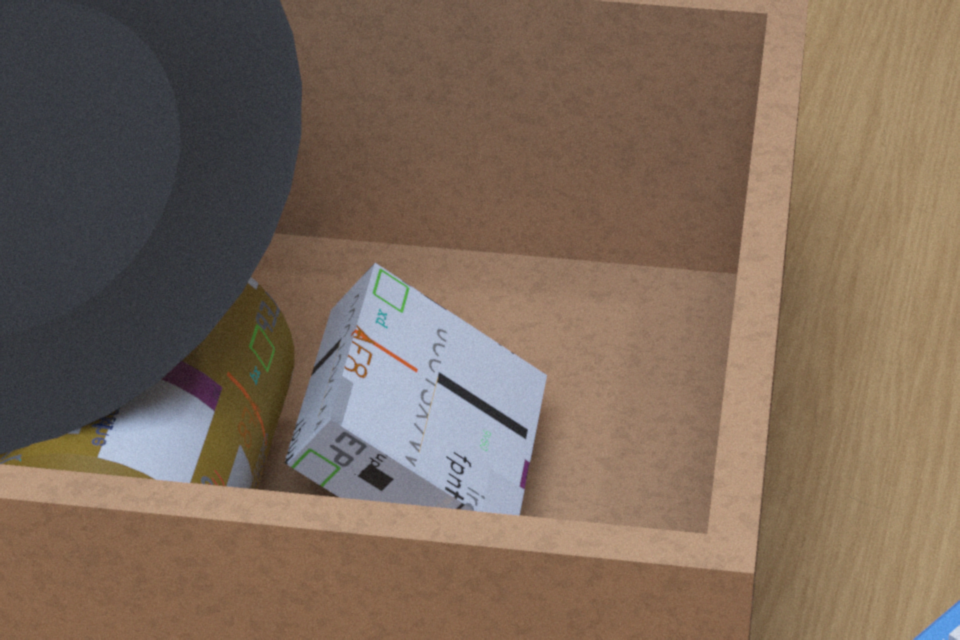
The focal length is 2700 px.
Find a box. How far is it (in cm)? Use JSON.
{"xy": [415, 405], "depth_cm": 89.3}
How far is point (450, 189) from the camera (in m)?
1.024
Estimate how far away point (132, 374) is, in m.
0.827
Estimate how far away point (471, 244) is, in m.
1.039
